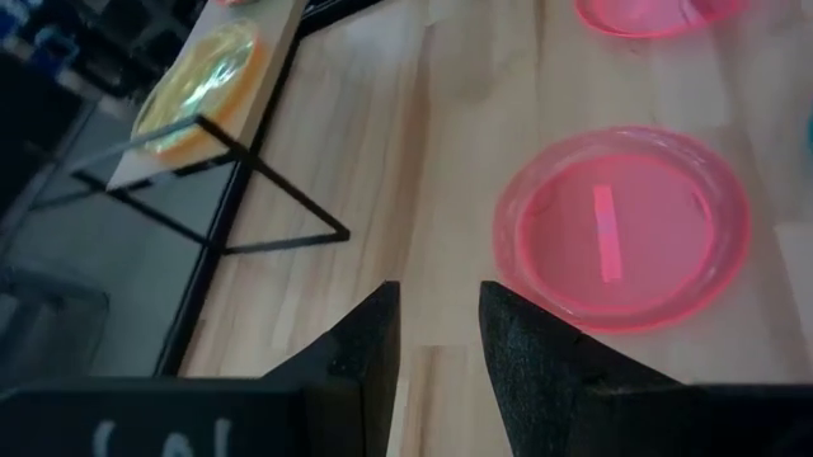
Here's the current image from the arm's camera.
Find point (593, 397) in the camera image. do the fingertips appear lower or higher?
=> higher
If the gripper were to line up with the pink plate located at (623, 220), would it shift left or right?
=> right
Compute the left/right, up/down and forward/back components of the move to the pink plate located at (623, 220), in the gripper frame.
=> right by 140 mm, down by 35 mm, forward by 178 mm
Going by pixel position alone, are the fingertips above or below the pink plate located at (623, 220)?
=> below
